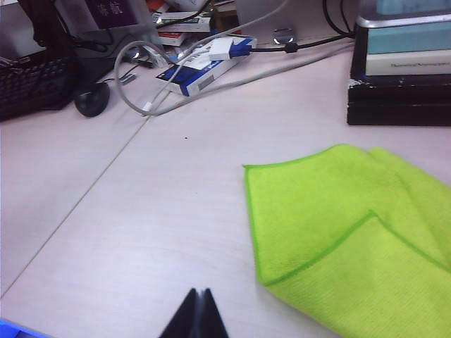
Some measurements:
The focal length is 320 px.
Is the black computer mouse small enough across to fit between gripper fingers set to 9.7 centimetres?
yes
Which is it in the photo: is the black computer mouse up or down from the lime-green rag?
up
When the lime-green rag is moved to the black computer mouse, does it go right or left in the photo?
left
